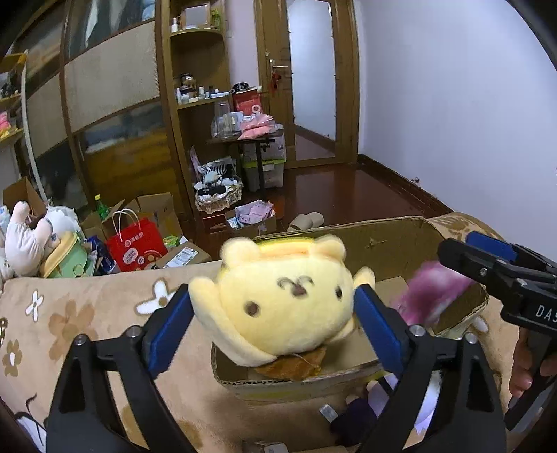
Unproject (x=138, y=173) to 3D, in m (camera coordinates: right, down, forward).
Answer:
(-0.837, -0.326, 1.083)

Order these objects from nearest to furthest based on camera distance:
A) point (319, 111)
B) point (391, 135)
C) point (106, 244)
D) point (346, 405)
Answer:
point (346, 405) < point (106, 244) < point (391, 135) < point (319, 111)

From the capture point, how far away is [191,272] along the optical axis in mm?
324

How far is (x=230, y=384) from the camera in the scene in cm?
10.3

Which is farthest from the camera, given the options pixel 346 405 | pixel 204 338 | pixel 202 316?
pixel 204 338

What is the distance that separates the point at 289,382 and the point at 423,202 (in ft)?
5.318

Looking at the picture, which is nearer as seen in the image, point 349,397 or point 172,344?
point 172,344

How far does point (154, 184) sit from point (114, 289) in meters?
1.021

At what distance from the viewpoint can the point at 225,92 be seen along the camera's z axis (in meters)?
1.063

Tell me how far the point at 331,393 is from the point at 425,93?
1.641 metres

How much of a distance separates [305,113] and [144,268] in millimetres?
1694

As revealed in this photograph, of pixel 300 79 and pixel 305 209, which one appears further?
pixel 300 79

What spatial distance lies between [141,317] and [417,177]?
1721mm

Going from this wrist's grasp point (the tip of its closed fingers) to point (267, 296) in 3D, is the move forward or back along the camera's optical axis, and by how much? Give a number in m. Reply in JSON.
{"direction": "back", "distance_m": 0.037}

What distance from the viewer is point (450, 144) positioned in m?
0.934

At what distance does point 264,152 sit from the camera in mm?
1346

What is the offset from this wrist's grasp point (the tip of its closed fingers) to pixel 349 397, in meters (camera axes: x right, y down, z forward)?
(0.075, 0.137, 0.027)

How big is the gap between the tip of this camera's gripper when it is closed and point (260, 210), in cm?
98.3

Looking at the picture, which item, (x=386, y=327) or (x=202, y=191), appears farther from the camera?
(x=202, y=191)

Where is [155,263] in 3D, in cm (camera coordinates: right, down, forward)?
(-51.2, 15.3, 80.0)

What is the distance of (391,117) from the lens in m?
1.403

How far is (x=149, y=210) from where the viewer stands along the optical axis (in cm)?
98.6

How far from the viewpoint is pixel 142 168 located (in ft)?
3.532

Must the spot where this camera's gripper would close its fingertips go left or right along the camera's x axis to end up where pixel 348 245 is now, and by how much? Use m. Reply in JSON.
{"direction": "right", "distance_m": 0.084}

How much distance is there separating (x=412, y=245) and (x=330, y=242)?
196 millimetres

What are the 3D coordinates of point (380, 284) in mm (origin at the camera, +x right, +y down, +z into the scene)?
(150, 82, 275)

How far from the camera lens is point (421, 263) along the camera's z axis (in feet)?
0.768
